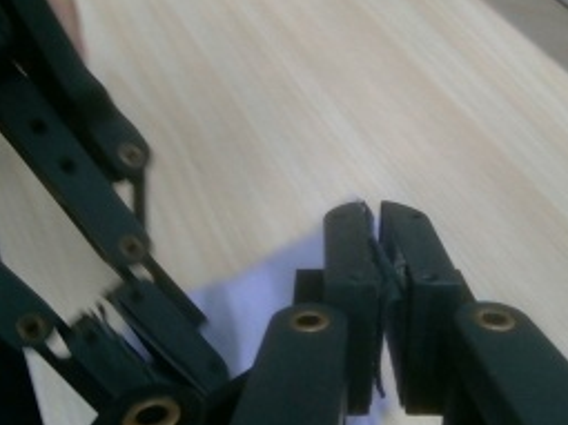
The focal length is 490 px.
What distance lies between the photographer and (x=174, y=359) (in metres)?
0.122

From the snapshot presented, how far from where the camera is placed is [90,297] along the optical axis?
17.9 centimetres

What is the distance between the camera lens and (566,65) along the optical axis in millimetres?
206

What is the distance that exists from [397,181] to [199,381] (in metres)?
0.107

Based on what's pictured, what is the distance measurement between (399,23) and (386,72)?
33 mm

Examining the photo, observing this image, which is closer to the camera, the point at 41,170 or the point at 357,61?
the point at 41,170

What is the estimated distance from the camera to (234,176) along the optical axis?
197mm

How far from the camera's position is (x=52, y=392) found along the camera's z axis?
16.4 centimetres

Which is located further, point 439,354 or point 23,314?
point 23,314

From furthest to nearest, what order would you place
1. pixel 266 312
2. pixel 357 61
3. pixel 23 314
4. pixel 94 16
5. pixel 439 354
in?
pixel 94 16
pixel 357 61
pixel 266 312
pixel 23 314
pixel 439 354

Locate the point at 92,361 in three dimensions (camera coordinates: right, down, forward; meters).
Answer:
(-0.042, 0.033, 0.111)

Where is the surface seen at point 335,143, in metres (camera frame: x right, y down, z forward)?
(0.022, -0.029, 0.200)

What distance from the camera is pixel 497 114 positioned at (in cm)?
19.7

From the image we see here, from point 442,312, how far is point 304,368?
0.077 ft

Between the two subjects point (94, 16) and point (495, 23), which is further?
point (94, 16)

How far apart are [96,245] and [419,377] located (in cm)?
8.2

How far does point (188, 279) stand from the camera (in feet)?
0.584

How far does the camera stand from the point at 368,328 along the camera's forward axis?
6.9 centimetres

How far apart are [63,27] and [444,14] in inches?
7.22

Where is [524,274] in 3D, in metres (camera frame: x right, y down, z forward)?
(0.085, 0.022, 0.163)

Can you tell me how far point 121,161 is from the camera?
0.117 m

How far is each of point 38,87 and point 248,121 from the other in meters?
0.106

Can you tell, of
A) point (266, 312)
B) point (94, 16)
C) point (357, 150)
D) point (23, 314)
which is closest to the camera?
point (23, 314)
